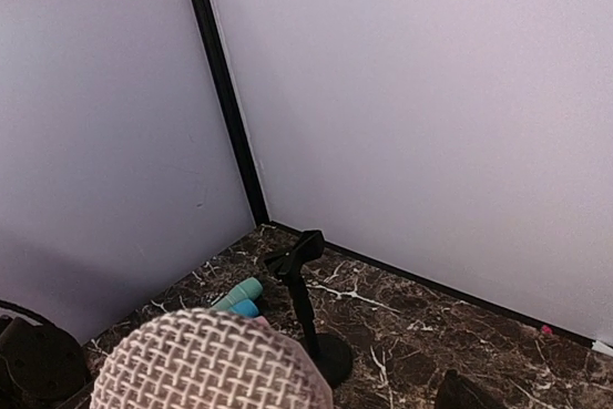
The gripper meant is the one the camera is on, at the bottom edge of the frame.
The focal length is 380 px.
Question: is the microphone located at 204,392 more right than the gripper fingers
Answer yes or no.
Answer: No.

